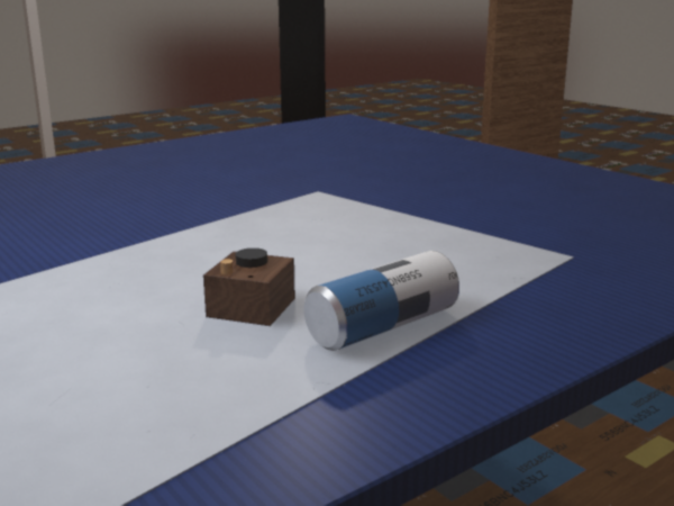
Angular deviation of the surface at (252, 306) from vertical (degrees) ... 0
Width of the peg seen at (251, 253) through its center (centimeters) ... 3
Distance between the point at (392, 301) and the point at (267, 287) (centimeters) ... 11
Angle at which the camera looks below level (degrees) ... 20
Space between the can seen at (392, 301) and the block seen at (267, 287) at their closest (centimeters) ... 4
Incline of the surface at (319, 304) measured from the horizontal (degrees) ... 90
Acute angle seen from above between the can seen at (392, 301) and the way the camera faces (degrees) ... 51
